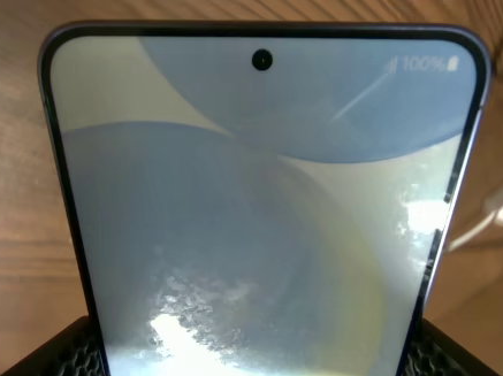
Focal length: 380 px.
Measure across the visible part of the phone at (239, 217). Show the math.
Physical size ≈ 7.4 cm
Endpoints: (68, 217), (449, 217)
Size in pixels = 449 - 68 = 381 px
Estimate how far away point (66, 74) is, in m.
0.063
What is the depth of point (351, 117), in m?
0.064
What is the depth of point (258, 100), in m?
0.064
